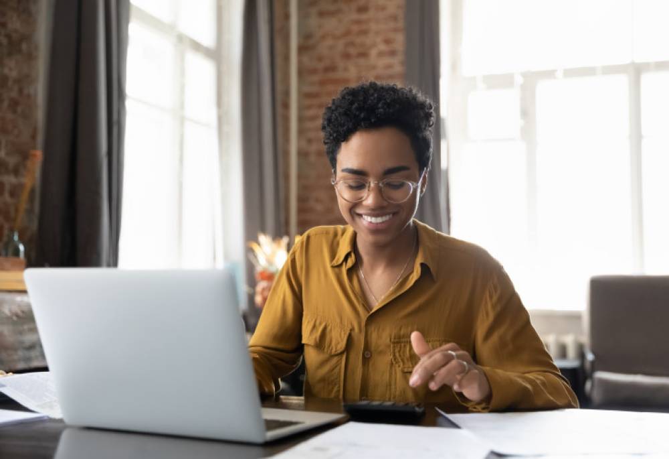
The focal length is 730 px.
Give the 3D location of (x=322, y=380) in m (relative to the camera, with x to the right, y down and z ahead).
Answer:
(-0.03, 0.33, 1.62)

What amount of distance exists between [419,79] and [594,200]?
1.39 metres

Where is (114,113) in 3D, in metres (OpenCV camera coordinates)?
(-0.97, -0.51, 3.24)

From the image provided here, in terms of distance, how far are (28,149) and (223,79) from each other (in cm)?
198

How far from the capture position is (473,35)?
509 cm

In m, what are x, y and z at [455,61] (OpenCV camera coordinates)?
(0.84, -1.17, 5.13)

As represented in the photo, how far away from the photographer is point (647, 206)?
4680 mm

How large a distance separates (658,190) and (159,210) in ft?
10.2

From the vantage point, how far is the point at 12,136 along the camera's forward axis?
299cm

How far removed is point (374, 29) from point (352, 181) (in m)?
3.89

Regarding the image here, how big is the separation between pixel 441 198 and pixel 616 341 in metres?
1.65

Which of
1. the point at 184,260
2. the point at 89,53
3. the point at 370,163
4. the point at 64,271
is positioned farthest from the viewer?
the point at 184,260

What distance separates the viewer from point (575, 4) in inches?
191

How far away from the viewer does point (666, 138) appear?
15.4 feet

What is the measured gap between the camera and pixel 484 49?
506 cm

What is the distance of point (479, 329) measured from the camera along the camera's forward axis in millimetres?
1558

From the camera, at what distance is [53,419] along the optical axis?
1.23m

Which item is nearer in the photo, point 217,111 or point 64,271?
point 64,271

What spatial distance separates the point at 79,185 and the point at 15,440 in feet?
6.94

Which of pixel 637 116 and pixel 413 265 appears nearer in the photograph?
pixel 413 265

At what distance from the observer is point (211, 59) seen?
471 centimetres

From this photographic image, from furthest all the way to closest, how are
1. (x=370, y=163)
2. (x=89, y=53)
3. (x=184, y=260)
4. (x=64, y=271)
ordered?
(x=184, y=260), (x=89, y=53), (x=370, y=163), (x=64, y=271)

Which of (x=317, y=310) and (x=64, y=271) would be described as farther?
(x=317, y=310)
